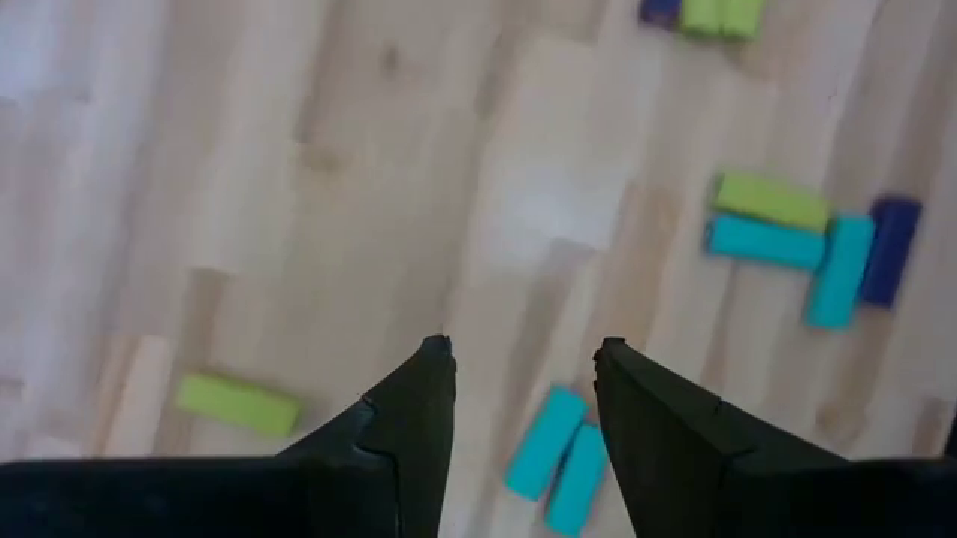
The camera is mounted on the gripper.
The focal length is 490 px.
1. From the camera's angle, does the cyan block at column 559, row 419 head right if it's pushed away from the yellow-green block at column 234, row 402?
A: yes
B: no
A
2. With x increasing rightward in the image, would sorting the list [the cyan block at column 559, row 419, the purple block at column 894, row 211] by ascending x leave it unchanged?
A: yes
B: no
A
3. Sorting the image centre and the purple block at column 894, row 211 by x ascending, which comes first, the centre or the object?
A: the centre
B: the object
A
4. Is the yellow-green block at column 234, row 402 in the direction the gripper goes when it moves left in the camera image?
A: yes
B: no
A
